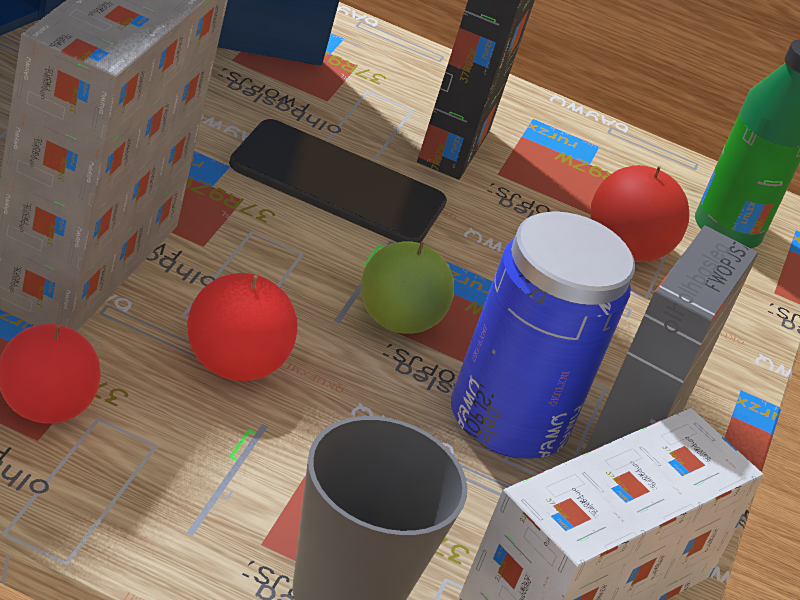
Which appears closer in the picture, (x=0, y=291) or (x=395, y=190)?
(x=0, y=291)

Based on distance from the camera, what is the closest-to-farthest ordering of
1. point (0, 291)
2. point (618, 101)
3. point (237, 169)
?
point (0, 291) → point (237, 169) → point (618, 101)

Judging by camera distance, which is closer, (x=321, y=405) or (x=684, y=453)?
(x=684, y=453)

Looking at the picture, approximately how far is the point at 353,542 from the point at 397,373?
0.266m

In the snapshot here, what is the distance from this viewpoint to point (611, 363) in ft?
4.277

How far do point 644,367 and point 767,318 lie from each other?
0.299 meters

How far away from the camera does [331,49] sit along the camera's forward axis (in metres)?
1.537

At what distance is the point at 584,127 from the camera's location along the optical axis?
154.4cm

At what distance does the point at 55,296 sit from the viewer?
1159 millimetres

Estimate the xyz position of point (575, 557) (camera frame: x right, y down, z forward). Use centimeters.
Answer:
(9.7, 14.2, 100.6)

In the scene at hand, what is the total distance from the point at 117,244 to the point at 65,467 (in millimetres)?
167

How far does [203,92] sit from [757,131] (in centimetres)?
44.4

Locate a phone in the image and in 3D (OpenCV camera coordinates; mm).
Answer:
[338,181], at (-46, -90, 1377)

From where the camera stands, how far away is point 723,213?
1446 mm

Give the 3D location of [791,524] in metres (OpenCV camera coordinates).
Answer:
(0.519, 0.297, 2.415)

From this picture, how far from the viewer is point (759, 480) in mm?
1103

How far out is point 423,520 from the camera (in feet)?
3.452

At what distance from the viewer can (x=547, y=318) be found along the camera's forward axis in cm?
112.1
